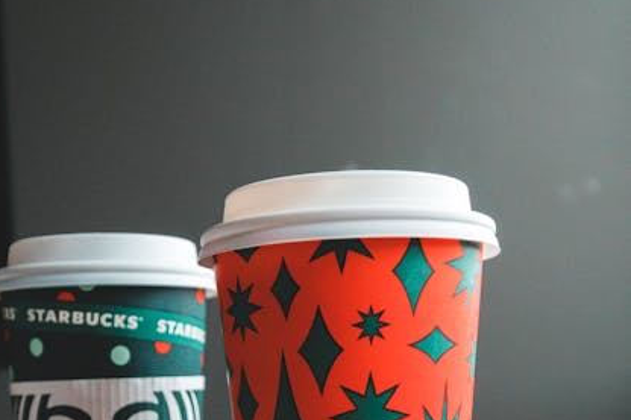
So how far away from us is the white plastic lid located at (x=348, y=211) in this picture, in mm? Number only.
467
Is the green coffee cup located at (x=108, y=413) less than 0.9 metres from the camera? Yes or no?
yes
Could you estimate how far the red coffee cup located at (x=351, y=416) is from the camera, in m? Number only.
0.474
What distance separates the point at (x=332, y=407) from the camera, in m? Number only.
0.475
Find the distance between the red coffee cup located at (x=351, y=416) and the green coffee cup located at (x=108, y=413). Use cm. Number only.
12.8
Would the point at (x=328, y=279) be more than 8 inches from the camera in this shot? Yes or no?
yes
